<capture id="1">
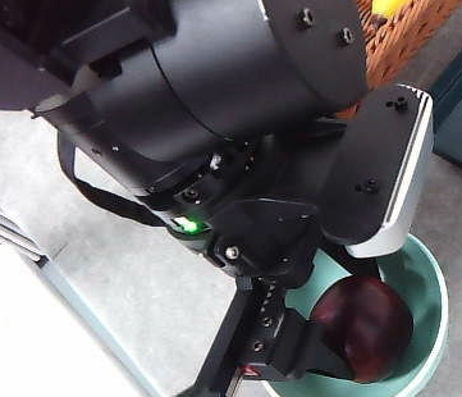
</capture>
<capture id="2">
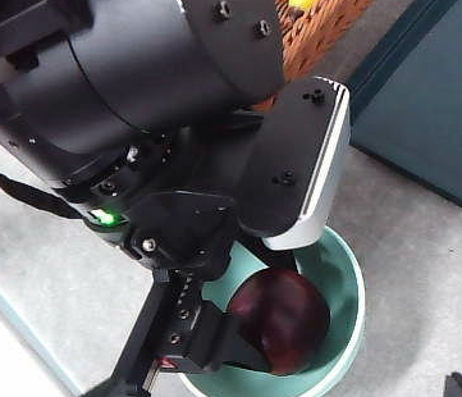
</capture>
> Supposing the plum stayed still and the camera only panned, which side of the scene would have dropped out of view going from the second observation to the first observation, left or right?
right
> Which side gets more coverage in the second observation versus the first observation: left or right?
right
